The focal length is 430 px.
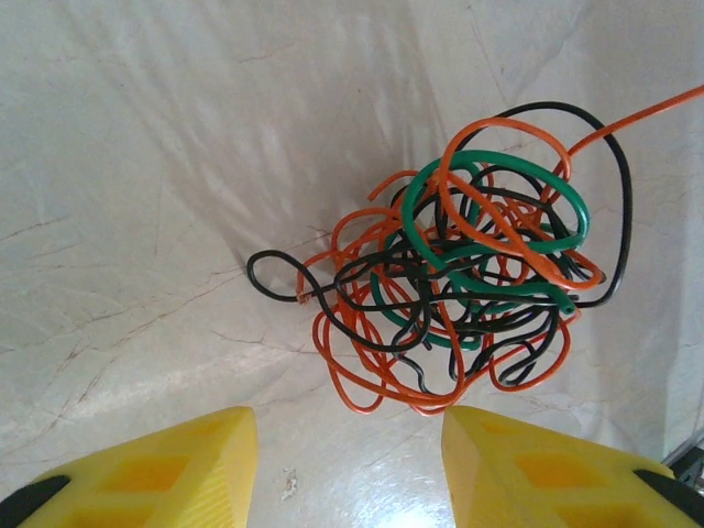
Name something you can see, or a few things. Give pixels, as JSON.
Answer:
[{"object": "cables", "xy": [462, 275]}]

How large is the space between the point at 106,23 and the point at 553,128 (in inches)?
6.69

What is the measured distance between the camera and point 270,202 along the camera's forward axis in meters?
0.124

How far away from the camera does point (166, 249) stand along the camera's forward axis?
0.111 m

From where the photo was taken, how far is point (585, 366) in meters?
0.257

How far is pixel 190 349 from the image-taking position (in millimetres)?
121

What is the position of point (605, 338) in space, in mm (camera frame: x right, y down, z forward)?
(159, 44, 261)

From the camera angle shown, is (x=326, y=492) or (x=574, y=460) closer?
(x=574, y=460)

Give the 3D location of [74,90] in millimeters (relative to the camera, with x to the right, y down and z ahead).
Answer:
(-59, -38, 93)

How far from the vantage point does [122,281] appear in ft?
0.352

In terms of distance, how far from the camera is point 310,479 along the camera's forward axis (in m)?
0.157

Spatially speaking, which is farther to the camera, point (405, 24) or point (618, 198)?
point (618, 198)

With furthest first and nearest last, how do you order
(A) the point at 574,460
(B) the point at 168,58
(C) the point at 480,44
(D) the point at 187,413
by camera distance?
(C) the point at 480,44 → (D) the point at 187,413 → (B) the point at 168,58 → (A) the point at 574,460

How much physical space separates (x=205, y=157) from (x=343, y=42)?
0.173 feet

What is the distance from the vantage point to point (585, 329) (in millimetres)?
245

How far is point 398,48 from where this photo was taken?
0.134m

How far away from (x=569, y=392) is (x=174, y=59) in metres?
0.260

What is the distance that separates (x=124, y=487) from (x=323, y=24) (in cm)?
11.8
